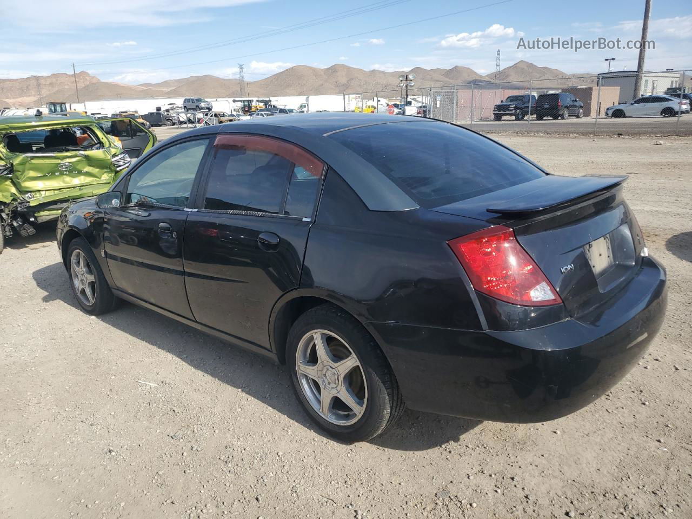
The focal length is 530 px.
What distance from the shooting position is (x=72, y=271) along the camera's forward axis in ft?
16.8

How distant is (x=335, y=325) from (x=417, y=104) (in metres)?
46.3

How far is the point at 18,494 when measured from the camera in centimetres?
268

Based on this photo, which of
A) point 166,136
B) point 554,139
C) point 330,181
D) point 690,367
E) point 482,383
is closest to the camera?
point 482,383

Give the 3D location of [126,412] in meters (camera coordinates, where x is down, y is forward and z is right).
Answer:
(0.96, 3.35, -1.38)

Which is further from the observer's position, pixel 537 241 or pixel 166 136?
pixel 166 136

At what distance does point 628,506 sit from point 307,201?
2106 millimetres

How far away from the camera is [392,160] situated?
9.55ft

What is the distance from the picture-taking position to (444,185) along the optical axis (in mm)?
2838

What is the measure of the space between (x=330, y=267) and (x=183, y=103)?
6452 centimetres

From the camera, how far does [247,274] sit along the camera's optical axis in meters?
3.13

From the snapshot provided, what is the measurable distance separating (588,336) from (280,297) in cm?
157

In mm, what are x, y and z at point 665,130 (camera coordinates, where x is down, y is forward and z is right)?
(-5017, 20672, 12370)

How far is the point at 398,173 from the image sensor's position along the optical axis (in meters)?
2.81

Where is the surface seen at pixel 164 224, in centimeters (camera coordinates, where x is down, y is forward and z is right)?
(-25, 371, -126)

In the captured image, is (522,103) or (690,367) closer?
(690,367)

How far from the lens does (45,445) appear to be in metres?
3.06

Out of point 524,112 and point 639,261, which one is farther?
point 524,112

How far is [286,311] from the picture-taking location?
9.92 feet

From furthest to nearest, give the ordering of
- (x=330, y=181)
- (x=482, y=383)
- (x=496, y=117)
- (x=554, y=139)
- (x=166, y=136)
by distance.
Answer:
(x=496, y=117) > (x=166, y=136) > (x=554, y=139) > (x=330, y=181) > (x=482, y=383)

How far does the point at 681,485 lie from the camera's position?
2449 millimetres

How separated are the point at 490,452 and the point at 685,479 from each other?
881 millimetres

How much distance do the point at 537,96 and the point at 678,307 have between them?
37929mm
